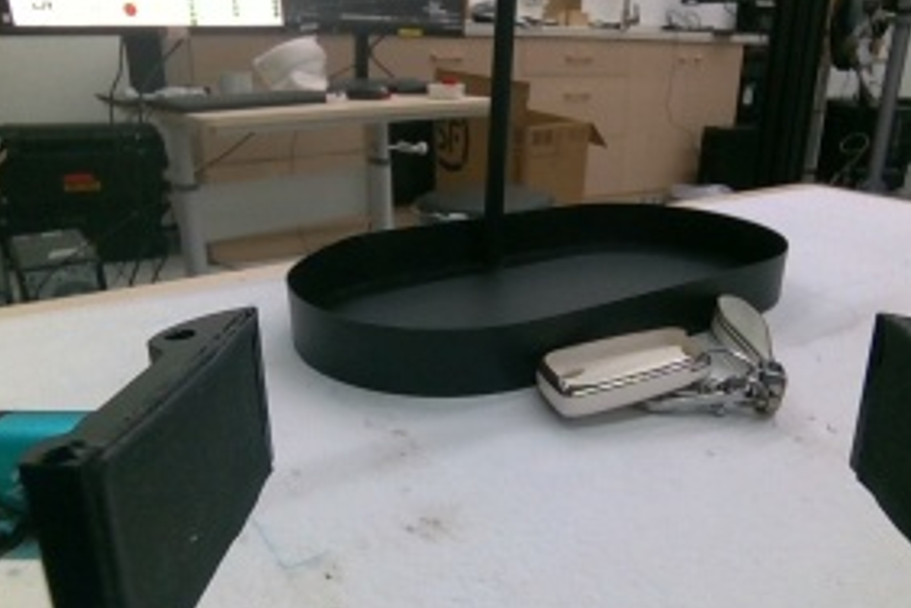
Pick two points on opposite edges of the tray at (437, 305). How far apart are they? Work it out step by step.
Actual size ≈ 25.5 cm
Edges: (292, 332), (782, 264)
Size in the image = √((782 − 292)² + (332 − 264)²) = 495 px
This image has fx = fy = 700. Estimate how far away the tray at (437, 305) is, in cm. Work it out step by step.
Distance from the camera = focal length × actual size / size in the image = 700 × 25.5 / 495 = 36.1 cm
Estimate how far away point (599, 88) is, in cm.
286.9
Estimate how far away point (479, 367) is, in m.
0.28
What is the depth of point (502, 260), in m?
0.45
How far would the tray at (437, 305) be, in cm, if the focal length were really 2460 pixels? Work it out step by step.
Distance from the camera = focal length × actual size / size in the image = 2460 × 25.5 / 495 = 126.7 cm
